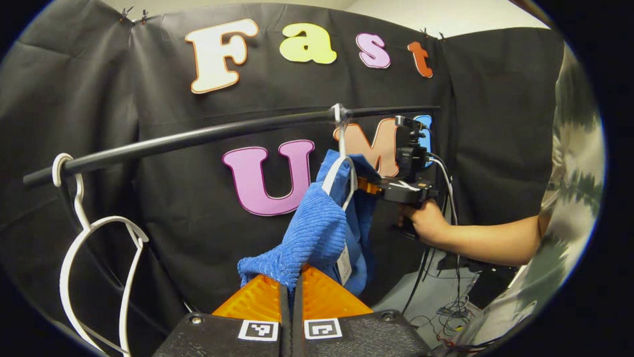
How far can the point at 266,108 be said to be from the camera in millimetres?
642

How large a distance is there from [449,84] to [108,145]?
5.190 feet

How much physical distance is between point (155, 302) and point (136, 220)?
0.34 meters

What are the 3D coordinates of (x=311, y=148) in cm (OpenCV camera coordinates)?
(-2.0, -11.9, 74.0)

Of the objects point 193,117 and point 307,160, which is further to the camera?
point 307,160

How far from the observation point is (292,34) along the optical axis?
61.2 centimetres

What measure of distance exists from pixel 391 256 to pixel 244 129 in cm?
103.3

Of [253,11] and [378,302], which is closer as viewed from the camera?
[253,11]

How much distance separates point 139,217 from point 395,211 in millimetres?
1025

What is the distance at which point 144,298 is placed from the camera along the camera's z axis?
1.265 ft

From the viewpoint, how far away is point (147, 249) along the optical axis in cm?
51.2

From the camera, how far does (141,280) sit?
0.41m

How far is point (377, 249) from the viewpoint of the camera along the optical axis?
930 millimetres

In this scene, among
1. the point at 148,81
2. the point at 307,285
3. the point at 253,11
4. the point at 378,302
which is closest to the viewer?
the point at 307,285

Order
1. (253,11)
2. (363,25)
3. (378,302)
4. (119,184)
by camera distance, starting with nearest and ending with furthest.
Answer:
(119,184) < (253,11) < (363,25) < (378,302)

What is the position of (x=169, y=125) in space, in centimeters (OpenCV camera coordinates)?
(-45.9, -18.8, 53.1)

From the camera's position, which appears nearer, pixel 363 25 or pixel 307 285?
pixel 307 285

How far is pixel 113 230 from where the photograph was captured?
32.9 cm

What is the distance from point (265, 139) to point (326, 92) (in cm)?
29.4

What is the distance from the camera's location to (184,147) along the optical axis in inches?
6.64

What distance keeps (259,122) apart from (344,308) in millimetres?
205

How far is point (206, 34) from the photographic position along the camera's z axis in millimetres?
495

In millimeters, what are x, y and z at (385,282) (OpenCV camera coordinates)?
(398, 651, 1012)
